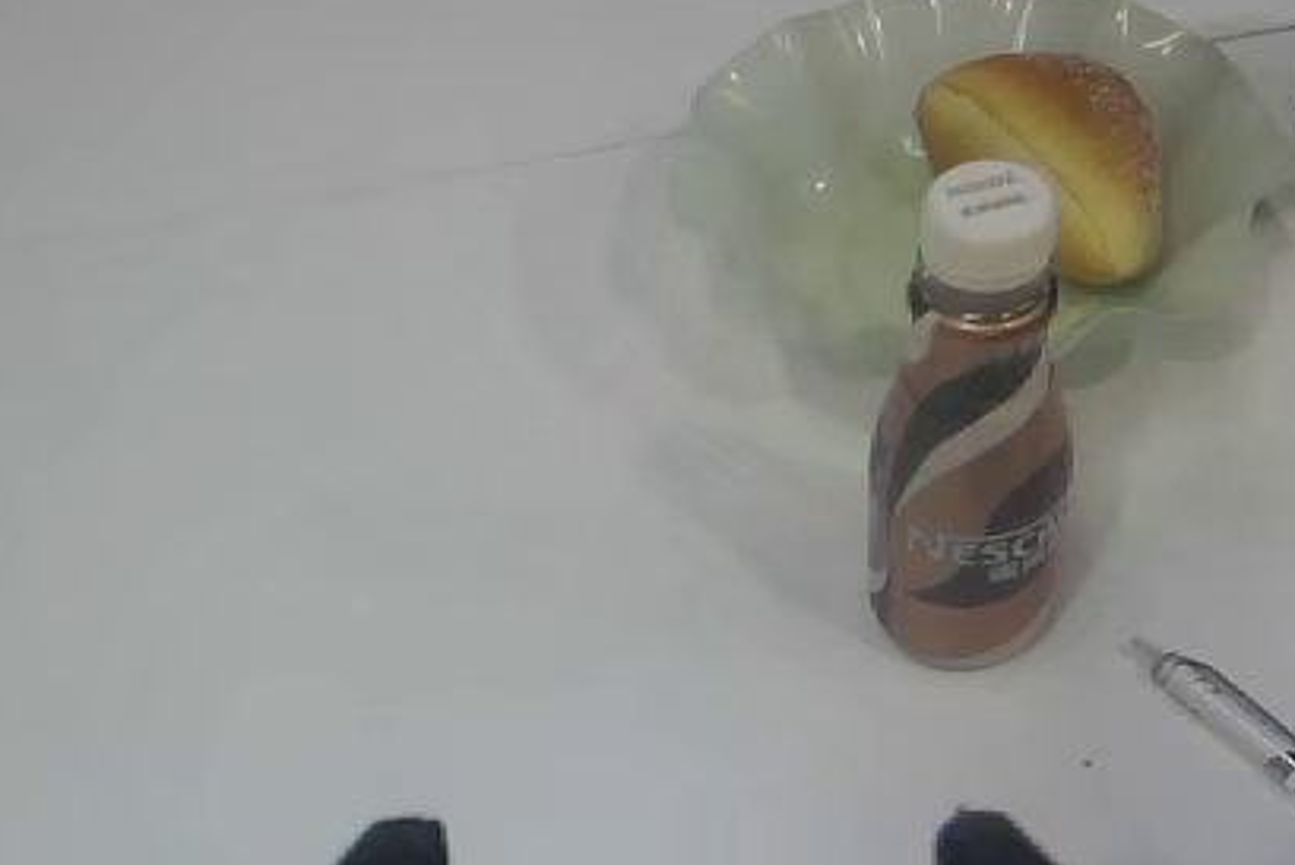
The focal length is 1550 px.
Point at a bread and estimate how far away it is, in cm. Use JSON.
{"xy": [1068, 115], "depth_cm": 55.3}
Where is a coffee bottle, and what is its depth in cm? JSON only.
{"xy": [967, 480], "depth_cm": 41.5}
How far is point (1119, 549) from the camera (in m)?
0.502
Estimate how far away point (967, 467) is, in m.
0.412
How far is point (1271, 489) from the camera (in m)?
0.511
